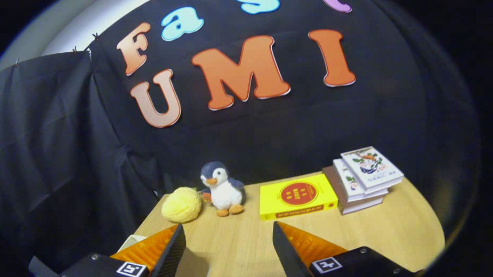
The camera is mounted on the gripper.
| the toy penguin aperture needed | 0.119 metres. |
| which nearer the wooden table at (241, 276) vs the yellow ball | The wooden table. |
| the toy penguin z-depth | 0.609 metres. |
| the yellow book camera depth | 0.543 metres. |
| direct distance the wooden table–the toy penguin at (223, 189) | 0.347 metres. |
